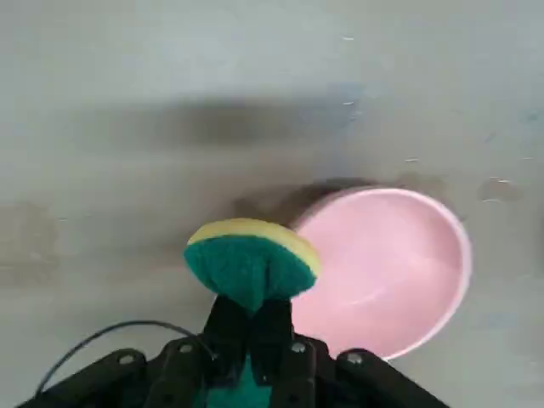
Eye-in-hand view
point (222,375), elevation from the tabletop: 15.1cm
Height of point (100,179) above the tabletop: 0.0cm
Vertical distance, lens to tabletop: 23.4cm
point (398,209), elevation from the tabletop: 2.1cm
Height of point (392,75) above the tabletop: 0.0cm
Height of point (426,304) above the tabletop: 4.1cm
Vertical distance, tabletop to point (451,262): 4.7cm
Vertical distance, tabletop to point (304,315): 2.1cm
